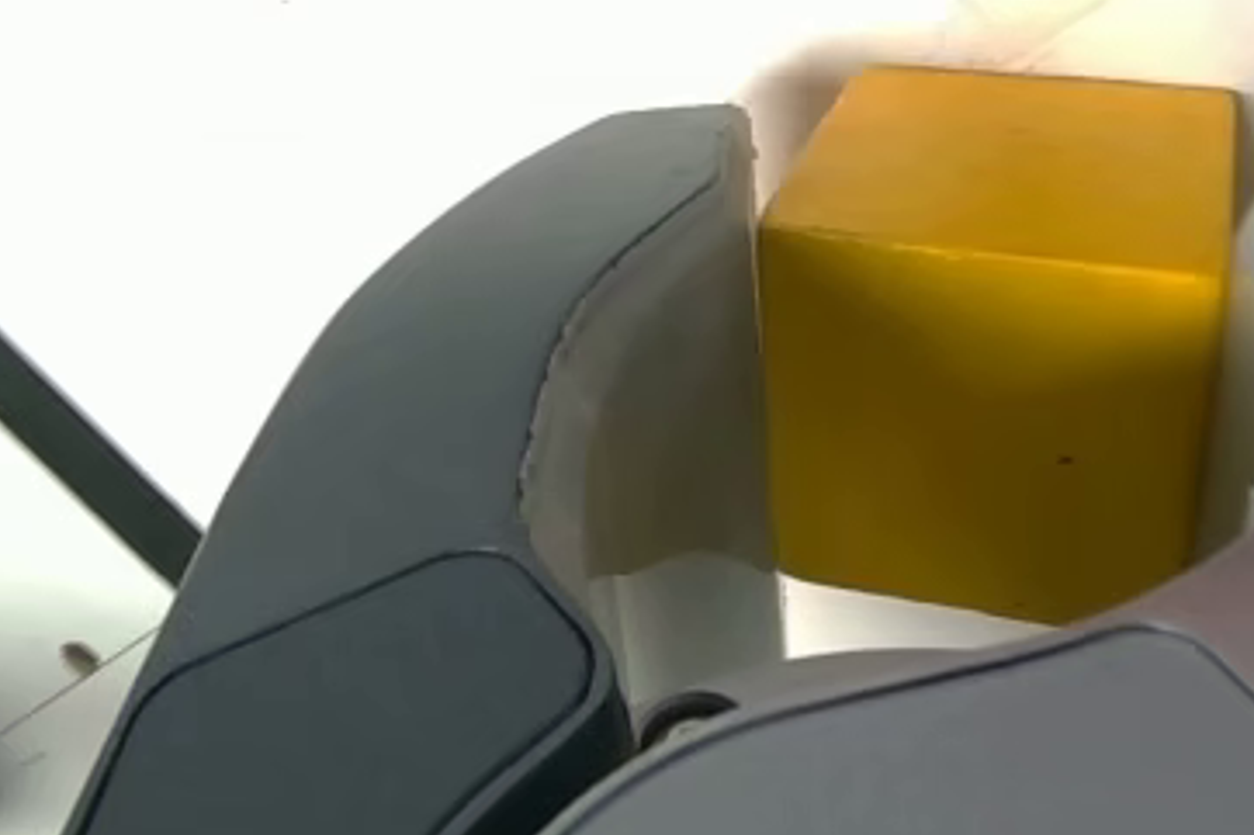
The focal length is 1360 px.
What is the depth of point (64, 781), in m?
0.290
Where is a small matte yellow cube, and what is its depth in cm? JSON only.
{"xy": [995, 251], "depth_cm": 11.3}
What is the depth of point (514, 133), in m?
0.172
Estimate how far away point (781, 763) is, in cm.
6.1
